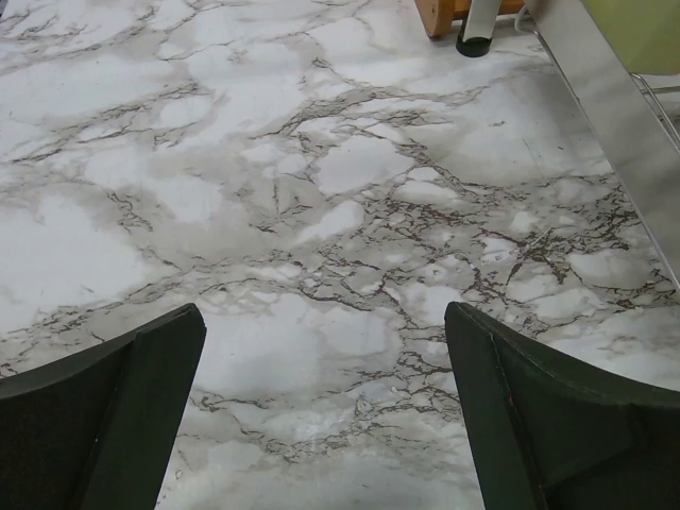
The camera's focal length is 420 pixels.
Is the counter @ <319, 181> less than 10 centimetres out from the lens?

No.

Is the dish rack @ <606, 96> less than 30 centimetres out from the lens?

Yes.

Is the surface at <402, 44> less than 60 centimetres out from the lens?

Yes.

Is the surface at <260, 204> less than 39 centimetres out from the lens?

Yes.

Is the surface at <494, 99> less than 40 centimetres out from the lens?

Yes.

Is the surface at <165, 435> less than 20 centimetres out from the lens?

Yes.

